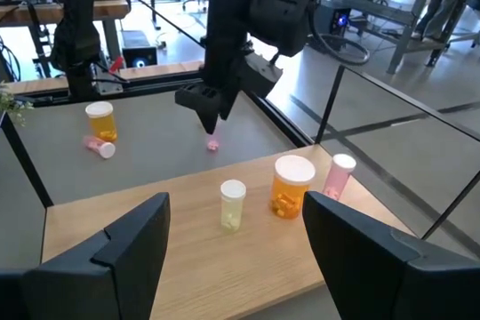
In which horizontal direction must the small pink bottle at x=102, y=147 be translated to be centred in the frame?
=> right
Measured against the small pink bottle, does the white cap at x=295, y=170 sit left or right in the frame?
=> right
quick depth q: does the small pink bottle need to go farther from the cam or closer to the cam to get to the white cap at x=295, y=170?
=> closer
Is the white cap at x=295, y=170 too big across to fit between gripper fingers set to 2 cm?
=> yes
